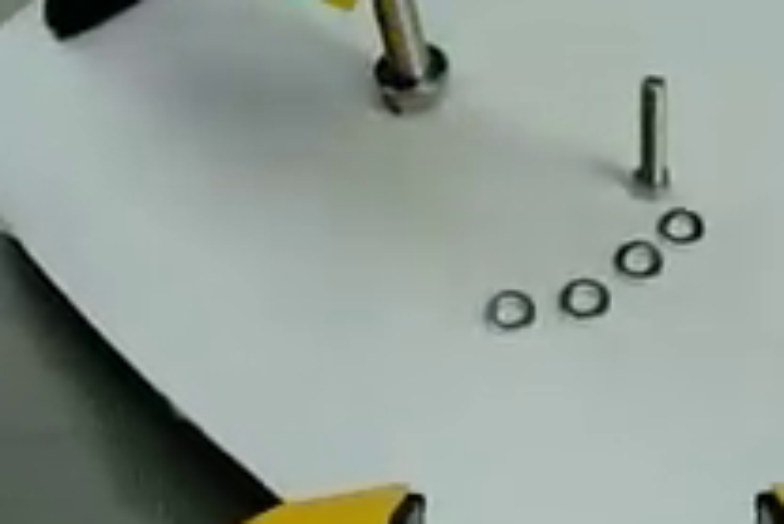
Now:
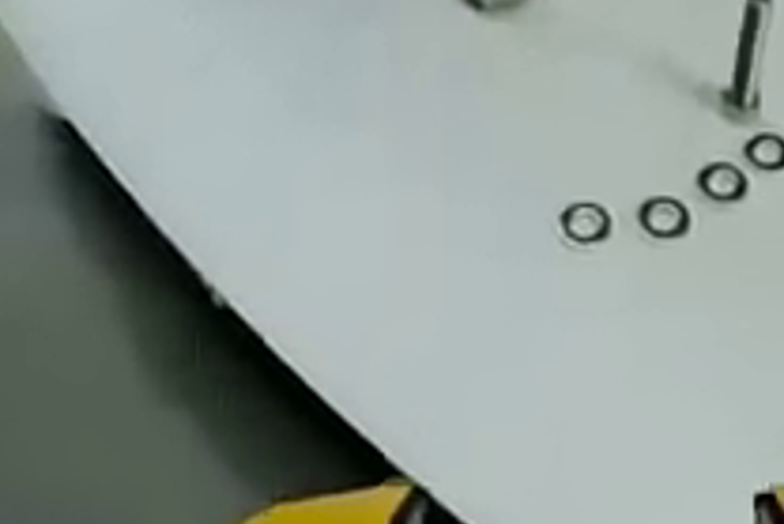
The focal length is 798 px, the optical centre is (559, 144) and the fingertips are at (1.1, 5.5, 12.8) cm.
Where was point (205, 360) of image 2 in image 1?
[163, 464]
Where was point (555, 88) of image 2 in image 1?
[471, 184]
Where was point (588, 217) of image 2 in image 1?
[512, 304]
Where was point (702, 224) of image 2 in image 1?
[622, 301]
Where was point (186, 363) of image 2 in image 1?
[146, 468]
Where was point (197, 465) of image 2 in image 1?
out of view
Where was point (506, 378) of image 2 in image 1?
[446, 463]
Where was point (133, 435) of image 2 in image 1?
out of view
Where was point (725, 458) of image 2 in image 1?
[666, 515]
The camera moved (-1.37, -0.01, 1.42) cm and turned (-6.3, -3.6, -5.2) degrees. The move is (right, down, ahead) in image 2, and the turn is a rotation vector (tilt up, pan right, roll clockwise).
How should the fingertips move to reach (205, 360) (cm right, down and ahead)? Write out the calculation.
Same point in image 1: (163, 464)
Lens distortion: too large to triangulate
Depth by eye ≈ 27.5 cm
Right of the camera ≈ -13.5 cm
Down from the camera ≈ 8.2 cm
Offset = (right, down, depth) − fingertips = (-13.5, 8.2, 27.5) − (1.1, 5.5, 12.8) = (-14.6, 2.7, 14.7) cm
If I closed now, would that point be between the fingertips? no
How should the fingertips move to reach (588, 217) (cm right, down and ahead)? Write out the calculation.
Same point in image 1: (512, 304)
Lens distortion: small
With the camera's turn undone = (512, 304) rotated by (6.3, 3.6, 5.2) degrees = (552, 212)
Shift in x = 552 − 588 = -36 px
Pixels from centre = 552 − 559 = -7 px
Depth = (focal length × move right − pixels from centre × move ahead) ÷ shift = (798 × (-1.37) − (-7) × 1.42) ÷ (-36) = (-1093.26 − (-9.94)) ÷ (-36) = -1083.32 ÷ (-36) = 30.1 cm
Right of the camera = (x − centre x) × depth ÷ focal length = (588 − 559) × 30.1 ÷ 798 = 1.1 cm
Down from the camera = (y − centre y) × depth ÷ focal length = (217 − 144) × 30.1 ÷ 798 = 2.8 cm
Offset = (right, down, depth) − fingertips = (1.1, 2.8, 30.1) − (1.1, 5.5, 12.8) = (0.0, -2.7, 17.3) cm
If I closed now, would that point be between the fingertips? no
